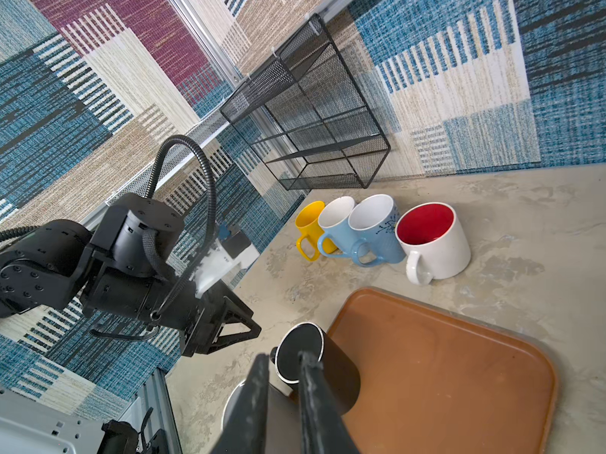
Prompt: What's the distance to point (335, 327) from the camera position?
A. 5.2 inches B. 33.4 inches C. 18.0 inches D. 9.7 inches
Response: C.

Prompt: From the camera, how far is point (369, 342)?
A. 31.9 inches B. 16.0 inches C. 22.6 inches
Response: B.

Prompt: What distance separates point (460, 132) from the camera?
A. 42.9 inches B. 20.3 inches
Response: B.

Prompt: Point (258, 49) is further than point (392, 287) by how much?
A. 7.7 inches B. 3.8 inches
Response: A.

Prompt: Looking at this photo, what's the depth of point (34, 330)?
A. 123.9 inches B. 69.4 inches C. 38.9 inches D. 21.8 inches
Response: D.

